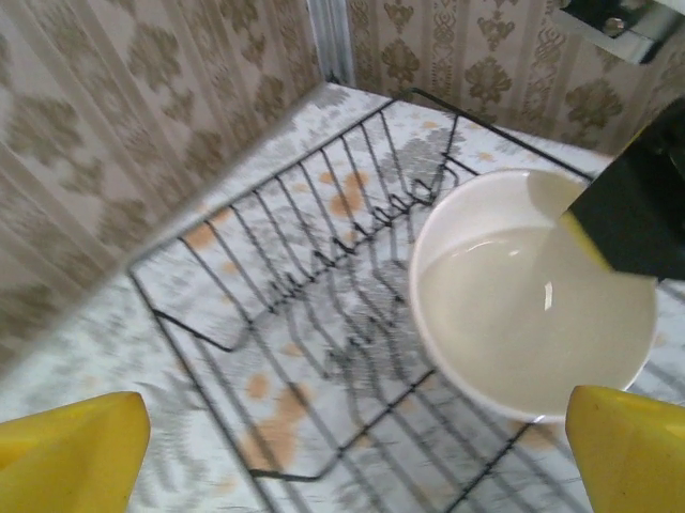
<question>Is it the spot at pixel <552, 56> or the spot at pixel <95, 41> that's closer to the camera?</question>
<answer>spot at pixel <95, 41></answer>
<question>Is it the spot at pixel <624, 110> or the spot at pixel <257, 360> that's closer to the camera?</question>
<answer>spot at pixel <257, 360></answer>
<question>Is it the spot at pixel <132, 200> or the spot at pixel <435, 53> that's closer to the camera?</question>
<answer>spot at pixel <132, 200></answer>
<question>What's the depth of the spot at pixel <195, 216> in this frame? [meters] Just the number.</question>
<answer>0.532</answer>
